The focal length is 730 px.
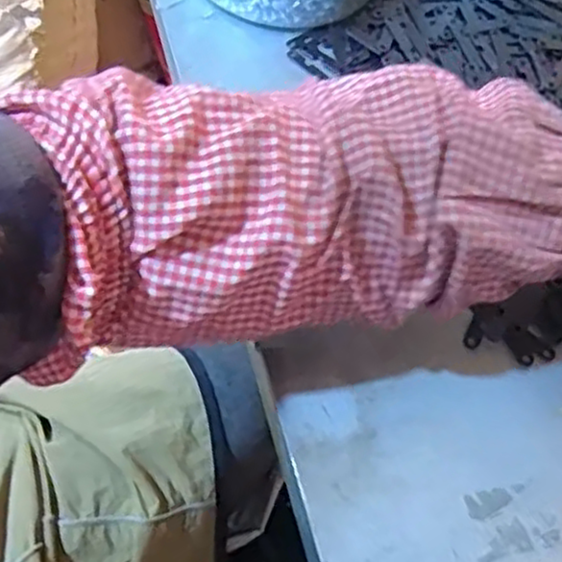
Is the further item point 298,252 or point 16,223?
point 298,252

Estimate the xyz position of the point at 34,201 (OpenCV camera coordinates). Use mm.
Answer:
(-80, -26, 239)

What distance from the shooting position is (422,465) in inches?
13.52

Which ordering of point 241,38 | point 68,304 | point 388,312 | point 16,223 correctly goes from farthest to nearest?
point 241,38 → point 388,312 → point 68,304 → point 16,223

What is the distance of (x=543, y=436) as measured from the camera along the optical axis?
35.4 centimetres

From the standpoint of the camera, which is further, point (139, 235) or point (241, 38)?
point (241, 38)

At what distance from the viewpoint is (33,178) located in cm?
24.2

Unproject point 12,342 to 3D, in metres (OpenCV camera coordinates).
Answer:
(-0.089, 0.020, 0.248)

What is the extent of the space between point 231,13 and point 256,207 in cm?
27.2

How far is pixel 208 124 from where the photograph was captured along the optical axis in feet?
0.90

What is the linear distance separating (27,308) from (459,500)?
210mm

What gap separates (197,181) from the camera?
0.27 m

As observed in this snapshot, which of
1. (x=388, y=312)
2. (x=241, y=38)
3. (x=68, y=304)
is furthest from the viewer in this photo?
(x=241, y=38)

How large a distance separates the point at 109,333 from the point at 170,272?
0.04 metres

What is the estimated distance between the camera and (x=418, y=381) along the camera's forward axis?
0.37 m

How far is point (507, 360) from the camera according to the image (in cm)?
37.7

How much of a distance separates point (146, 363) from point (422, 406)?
0.847 ft

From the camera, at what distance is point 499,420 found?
35.8 centimetres

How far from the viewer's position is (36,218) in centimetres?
23.7

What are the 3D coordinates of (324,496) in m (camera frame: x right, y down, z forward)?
(0.020, 0.096, 0.331)

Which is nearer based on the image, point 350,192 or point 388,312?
point 350,192

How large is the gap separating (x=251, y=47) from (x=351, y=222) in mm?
255

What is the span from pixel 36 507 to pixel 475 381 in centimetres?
29.3
